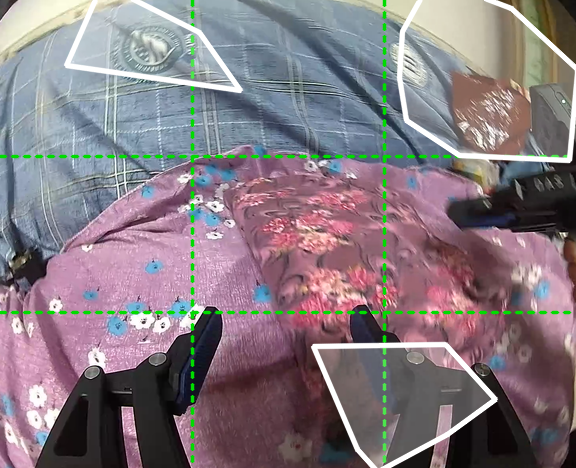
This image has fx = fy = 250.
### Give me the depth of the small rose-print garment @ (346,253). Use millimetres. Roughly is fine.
Approximately 222 millimetres.

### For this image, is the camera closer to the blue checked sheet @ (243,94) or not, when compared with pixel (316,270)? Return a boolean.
False

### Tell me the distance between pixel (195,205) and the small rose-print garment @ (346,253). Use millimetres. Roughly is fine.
Approximately 230 millimetres.

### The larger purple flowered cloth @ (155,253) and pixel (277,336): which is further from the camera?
The larger purple flowered cloth @ (155,253).

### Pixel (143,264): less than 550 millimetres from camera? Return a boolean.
True

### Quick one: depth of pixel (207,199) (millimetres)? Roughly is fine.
Approximately 354 millimetres.

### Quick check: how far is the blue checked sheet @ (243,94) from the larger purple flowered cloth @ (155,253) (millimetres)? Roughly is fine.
Approximately 261 millimetres.

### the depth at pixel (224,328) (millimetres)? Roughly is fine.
Approximately 193 millimetres.

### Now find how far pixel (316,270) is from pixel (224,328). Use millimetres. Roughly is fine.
Approximately 90 millimetres.

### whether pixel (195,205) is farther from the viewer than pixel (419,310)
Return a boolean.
True

